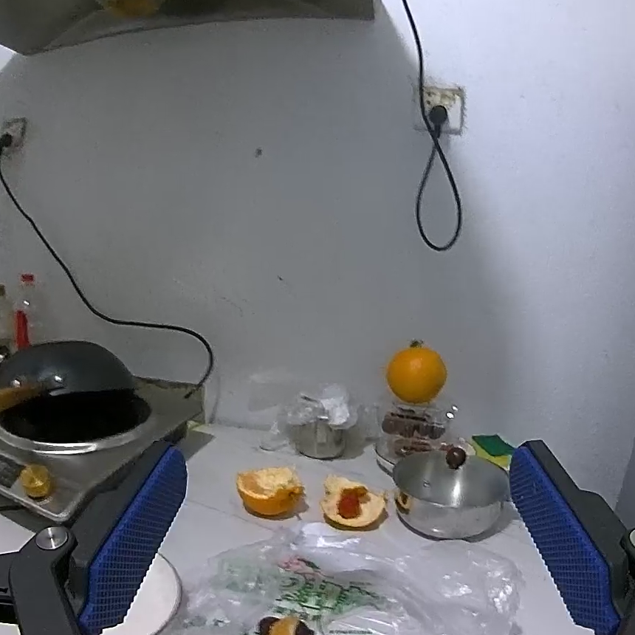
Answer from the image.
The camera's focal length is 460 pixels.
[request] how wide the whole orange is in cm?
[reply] The true width of the whole orange is 9.2 centimeters.
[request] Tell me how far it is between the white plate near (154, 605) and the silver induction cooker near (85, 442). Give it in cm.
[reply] Between the white plate near (154, 605) and the silver induction cooker near (85, 442), the distance is 26.3 centimeters.
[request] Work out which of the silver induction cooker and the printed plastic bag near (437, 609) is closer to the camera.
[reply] Between the printed plastic bag near (437, 609) and the silver induction cooker, the nearer to the camera turns out to be the printed plastic bag.
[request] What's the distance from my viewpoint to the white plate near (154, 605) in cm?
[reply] Seen from the camera, the white plate near (154, 605) lies at a depth of 35.5 centimeters.
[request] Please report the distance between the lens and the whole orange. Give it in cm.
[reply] The z-distance from the camera to the whole orange is 68.4 centimeters.
